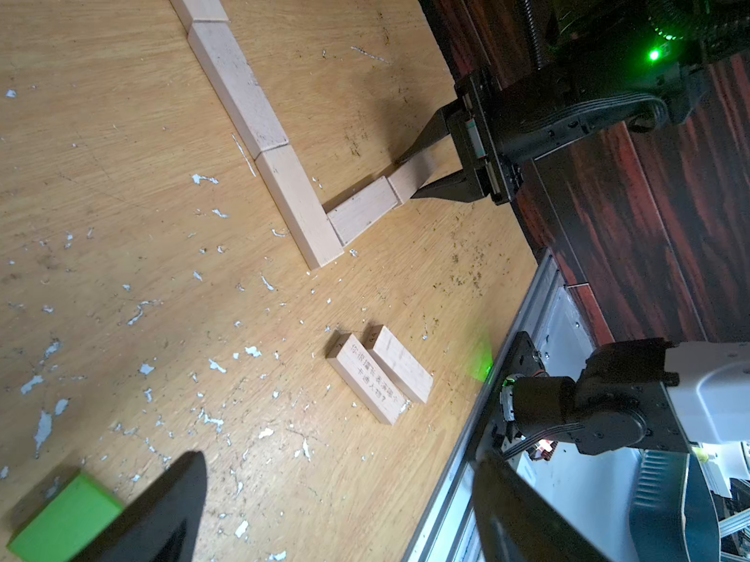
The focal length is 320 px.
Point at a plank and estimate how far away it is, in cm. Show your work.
Pixel: (222, 60)
Endpoints: (217, 95), (254, 75)
Apparent span = √((254 - 217)² + (95 - 75)²) = 42 px
Real span ≈ 3.1 cm
Distance = focal length × real span / apparent span = 320 × 3.1 / 42 = 23.6 cm
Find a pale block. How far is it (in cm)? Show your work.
Pixel: (351, 361)
Endpoints: (337, 342), (398, 416)
Apparent span = √((398 - 337)² + (416 - 342)²) = 96 px
Real span ≈ 7.9 cm
Distance = focal length × real span / apparent span = 320 × 7.9 / 96 = 26.3 cm
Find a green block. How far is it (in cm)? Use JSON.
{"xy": [83, 509], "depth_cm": 13.8}
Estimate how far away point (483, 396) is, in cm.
36.0
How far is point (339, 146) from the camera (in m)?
0.30
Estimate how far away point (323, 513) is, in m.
0.22
